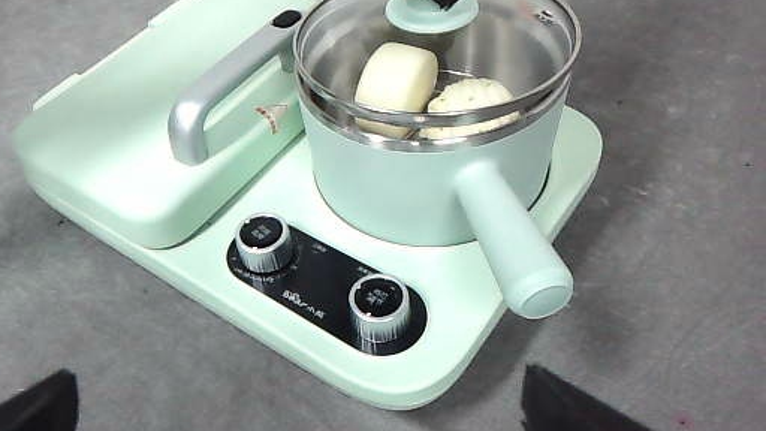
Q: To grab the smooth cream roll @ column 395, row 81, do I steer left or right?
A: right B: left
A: A
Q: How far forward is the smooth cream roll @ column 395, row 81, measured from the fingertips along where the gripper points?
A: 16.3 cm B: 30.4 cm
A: B
